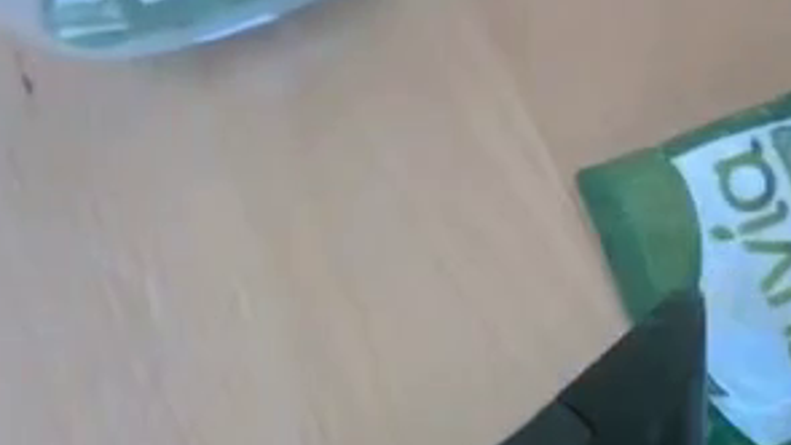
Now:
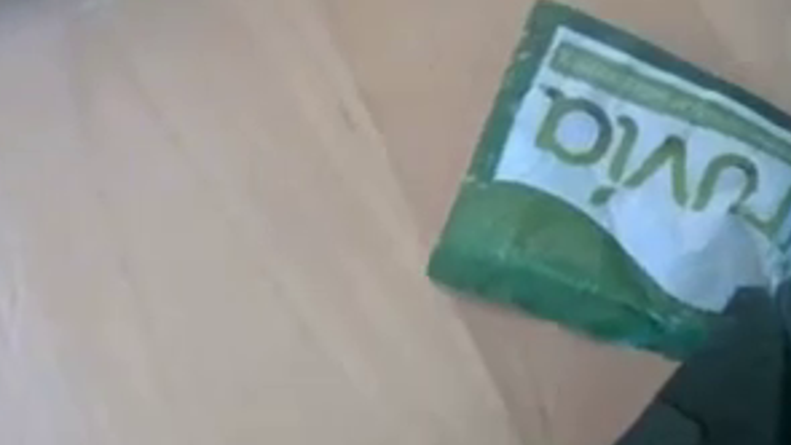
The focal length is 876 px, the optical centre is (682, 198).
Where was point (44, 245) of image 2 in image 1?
[278, 253]
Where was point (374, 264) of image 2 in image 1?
[554, 278]
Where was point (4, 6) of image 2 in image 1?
[244, 52]
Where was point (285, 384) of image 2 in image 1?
[480, 377]
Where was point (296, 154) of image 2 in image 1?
[488, 183]
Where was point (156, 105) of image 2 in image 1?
[371, 139]
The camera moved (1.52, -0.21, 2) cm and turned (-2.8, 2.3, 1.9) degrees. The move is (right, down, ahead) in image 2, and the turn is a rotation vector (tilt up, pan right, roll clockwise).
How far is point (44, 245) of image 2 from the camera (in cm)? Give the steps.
Match in image 1: (278, 253)
Lens distortion: too large to triangulate
Depth by eye ~ 11.3 cm
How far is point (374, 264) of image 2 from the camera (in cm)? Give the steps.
Match in image 1: (554, 278)
Lens distortion: small
Corrected for the turn = (554, 278) rotated by (2.8, -2.3, -1.9) degrees = (520, 240)
Disparity in x = 520 - 374 = 146 px
Pixels from centre = 520 - 682 = -162 px
Depth = (focal length * move right - pixels from centre * move ahead) / disparity = (876 * 1.52 - (-162) * 2) / 146 = (1331.52 - (-324)) / 146 = 1655.52 / 146 = 11.3 cm
